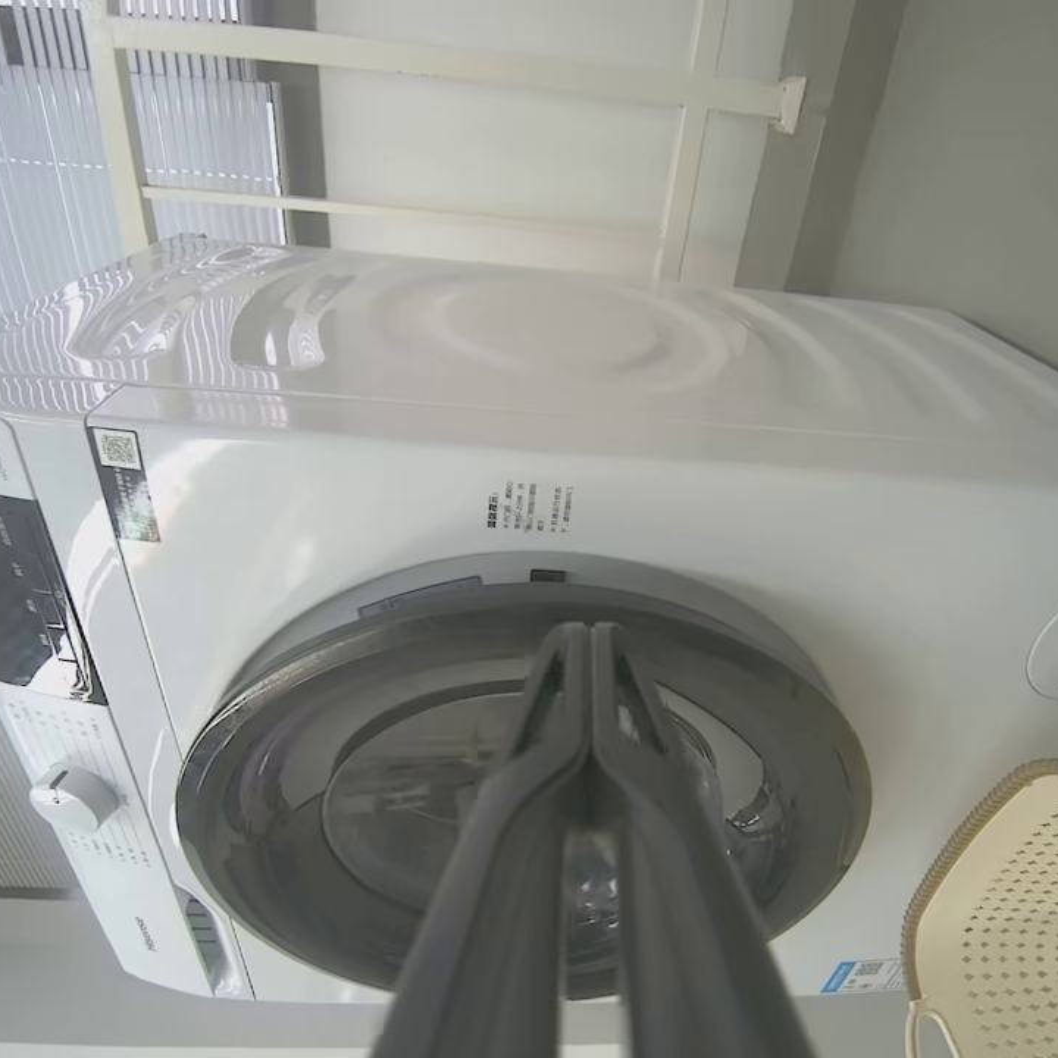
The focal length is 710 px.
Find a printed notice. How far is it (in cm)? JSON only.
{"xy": [529, 504], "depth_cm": 38.9}
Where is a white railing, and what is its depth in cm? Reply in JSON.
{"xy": [685, 90], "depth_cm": 96.6}
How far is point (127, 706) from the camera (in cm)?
45.9
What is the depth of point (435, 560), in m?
0.406
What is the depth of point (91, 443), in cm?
36.3
